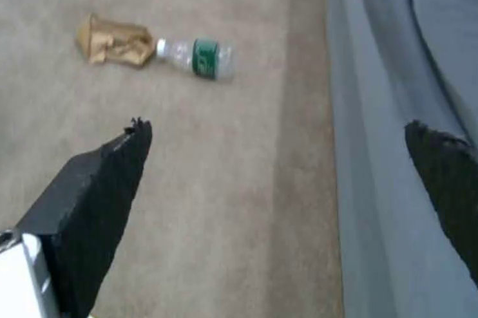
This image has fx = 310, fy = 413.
How long is the small bottle in reality? Round it. Say it as you would aloud.
eighteen centimetres

What's the distance from my viewpoint to the brown paper bag? Round it. Say it as you would aloud.
seventy-two centimetres

What's the span of the brown paper bag along its longest direction? Round it. Say it as you would aloud.
eighteen centimetres

